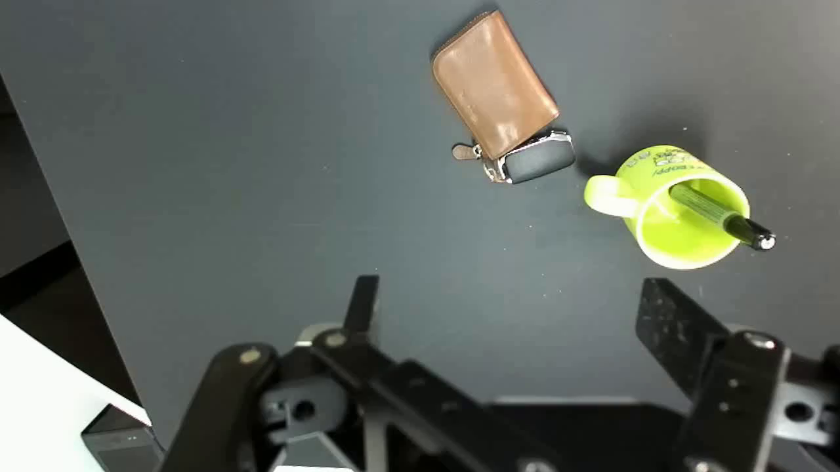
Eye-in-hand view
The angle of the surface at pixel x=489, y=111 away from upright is 85°.
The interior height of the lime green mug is 3.4 inches.
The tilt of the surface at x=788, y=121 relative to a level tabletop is 0°.
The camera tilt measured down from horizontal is 64°.
